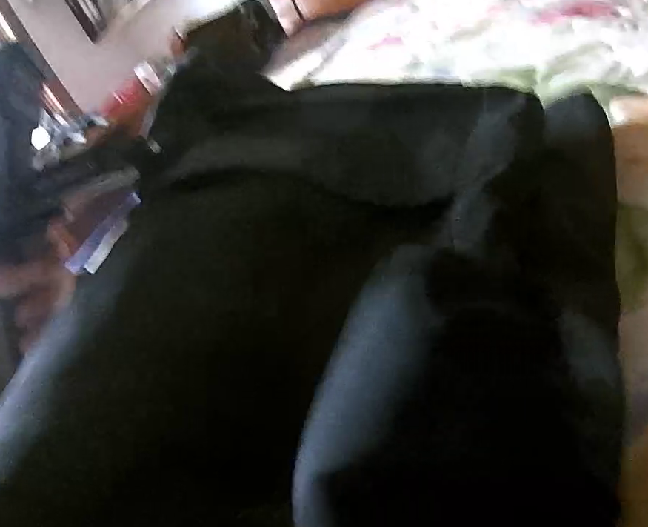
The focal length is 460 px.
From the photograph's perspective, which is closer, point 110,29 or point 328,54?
point 328,54

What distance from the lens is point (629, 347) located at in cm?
10.2

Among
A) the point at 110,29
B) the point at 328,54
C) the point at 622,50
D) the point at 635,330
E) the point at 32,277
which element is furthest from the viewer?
the point at 110,29

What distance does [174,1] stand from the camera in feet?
6.214

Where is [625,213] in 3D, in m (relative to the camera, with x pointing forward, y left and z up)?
(0.144, -0.110, 0.024)

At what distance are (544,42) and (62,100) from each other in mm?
1975

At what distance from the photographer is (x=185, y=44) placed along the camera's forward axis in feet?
4.008

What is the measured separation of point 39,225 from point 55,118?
197.8cm

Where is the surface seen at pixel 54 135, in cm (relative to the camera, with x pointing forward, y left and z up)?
(155.3, 108.5, 55.5)

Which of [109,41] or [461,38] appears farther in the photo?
[109,41]

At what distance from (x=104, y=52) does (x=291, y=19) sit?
976mm

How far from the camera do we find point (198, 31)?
128.4 cm

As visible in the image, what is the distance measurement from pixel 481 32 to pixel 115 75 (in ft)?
6.563

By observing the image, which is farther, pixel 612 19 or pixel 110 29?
pixel 110 29

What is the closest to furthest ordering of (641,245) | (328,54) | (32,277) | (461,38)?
(641,245), (32,277), (461,38), (328,54)

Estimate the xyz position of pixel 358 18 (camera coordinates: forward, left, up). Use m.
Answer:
(1.381, -0.072, 0.825)

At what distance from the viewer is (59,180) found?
0.177 metres

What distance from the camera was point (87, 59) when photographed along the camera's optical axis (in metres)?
1.860

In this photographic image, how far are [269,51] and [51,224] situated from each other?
67.02 inches

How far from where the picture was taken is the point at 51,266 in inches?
6.96

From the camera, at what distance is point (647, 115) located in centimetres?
19.5

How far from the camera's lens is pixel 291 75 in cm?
121.7

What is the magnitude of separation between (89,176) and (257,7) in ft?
6.151
